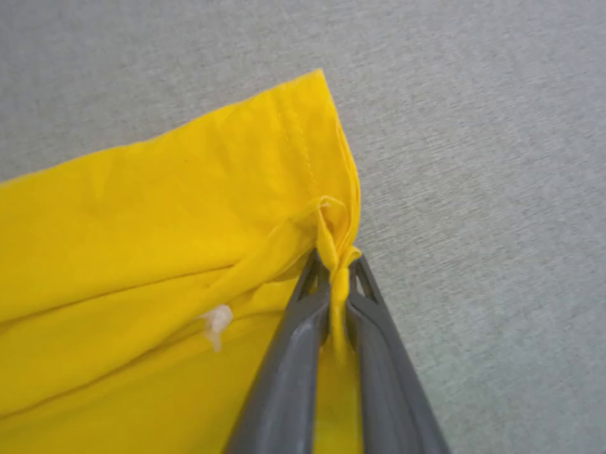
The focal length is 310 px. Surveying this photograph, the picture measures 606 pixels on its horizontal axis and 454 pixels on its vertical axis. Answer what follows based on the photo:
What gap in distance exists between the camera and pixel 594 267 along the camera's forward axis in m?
0.12

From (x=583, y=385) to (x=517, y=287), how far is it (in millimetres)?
45

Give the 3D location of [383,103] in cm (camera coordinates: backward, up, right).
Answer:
(-13.1, 5.3, 3.5)

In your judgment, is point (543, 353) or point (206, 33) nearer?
point (543, 353)

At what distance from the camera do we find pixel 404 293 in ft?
0.38

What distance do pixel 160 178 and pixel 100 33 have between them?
2.92 inches

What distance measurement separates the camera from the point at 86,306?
11.0 centimetres

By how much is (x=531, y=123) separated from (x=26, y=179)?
0.21 metres

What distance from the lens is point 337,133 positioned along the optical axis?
0.390 feet

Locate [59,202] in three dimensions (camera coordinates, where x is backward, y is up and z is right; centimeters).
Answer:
(-11.8, 0.9, -8.9)

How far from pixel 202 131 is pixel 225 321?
0.235ft

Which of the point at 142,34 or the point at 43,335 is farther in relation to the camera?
the point at 142,34

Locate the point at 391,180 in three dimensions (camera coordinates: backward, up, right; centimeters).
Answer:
(-12.4, 1.9, 3.6)

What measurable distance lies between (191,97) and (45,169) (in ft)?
0.20

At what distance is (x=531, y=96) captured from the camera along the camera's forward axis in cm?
13.6

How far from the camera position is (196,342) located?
4.26 inches

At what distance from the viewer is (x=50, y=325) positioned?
0.357 feet

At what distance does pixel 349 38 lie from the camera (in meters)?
0.14

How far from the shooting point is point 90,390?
0.347ft

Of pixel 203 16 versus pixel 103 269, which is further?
pixel 203 16

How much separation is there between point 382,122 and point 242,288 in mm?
87
